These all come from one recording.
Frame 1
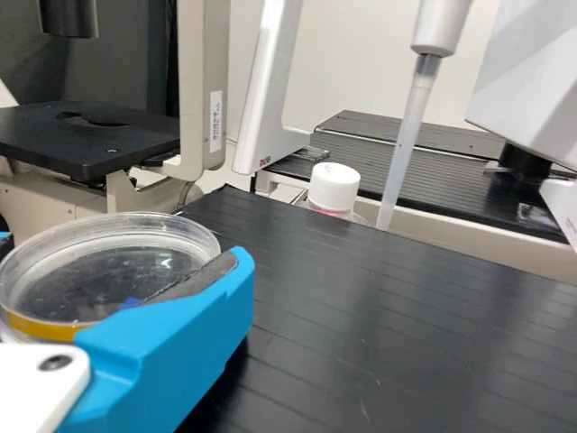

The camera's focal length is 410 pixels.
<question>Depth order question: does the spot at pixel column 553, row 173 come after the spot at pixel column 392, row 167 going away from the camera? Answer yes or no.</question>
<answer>yes</answer>
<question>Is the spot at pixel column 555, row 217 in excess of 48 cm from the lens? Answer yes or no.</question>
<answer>no</answer>
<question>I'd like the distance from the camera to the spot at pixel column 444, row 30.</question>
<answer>29.5 cm</answer>
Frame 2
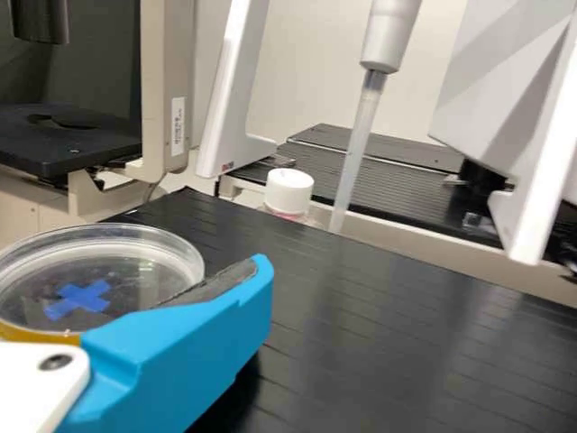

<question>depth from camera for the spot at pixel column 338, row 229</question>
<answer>35.9 cm</answer>
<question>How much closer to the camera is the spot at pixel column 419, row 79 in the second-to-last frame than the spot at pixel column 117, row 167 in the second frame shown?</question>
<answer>6.0 cm</answer>
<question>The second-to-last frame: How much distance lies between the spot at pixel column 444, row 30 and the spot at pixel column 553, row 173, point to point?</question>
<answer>30.2 cm</answer>
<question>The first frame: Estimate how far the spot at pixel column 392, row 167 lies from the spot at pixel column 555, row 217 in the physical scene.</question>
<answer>14.3 cm</answer>
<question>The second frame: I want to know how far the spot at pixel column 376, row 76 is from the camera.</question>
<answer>33.2 cm</answer>
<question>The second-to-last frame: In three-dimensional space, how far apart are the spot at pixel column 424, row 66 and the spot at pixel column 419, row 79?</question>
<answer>1.0 cm</answer>
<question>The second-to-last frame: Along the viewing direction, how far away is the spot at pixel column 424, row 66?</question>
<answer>31.2 cm</answer>
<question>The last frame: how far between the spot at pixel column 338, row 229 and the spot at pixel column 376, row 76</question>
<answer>13.1 cm</answer>
